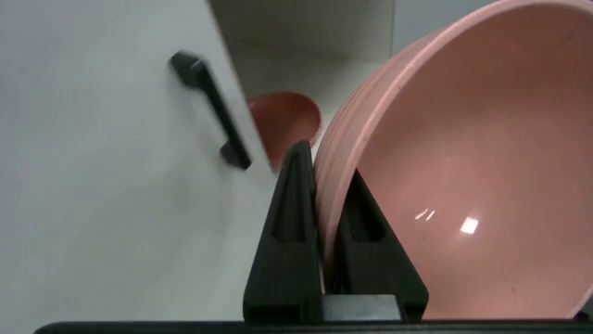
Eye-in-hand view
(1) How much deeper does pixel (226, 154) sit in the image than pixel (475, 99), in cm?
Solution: Roughly 11.0 cm.
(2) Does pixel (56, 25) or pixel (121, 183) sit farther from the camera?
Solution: Pixel (121, 183) is further away.
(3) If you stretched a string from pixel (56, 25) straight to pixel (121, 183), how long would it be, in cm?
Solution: Best guess: 8.7 cm.
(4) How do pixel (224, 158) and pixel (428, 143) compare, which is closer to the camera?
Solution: Pixel (428, 143), it seems.
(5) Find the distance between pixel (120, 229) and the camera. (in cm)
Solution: Its depth is about 18.9 cm.
